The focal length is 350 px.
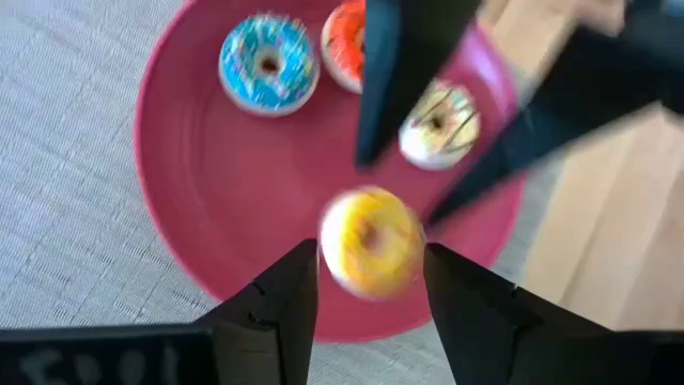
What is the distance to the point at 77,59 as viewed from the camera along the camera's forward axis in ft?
0.566

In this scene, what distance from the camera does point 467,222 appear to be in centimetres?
20.2

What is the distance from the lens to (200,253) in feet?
0.520

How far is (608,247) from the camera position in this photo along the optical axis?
24.5cm

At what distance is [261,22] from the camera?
0.174 meters

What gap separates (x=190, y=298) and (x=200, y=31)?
0.133 m

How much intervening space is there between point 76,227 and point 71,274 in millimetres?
22

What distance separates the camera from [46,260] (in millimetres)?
160

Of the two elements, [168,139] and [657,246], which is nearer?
[168,139]

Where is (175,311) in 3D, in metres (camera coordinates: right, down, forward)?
(-0.084, 0.058, 0.171)

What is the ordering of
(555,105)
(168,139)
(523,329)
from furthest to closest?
(168,139) → (555,105) → (523,329)

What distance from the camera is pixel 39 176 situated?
16.3 cm

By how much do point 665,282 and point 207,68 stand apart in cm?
34.4

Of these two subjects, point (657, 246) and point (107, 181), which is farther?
point (657, 246)

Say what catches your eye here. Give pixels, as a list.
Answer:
- yellow donut (372, 241)

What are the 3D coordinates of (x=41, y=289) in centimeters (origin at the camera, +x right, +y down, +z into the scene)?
(-14.1, 4.3, 15.9)

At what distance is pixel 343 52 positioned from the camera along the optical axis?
184 mm

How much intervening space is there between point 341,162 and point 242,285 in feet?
0.275
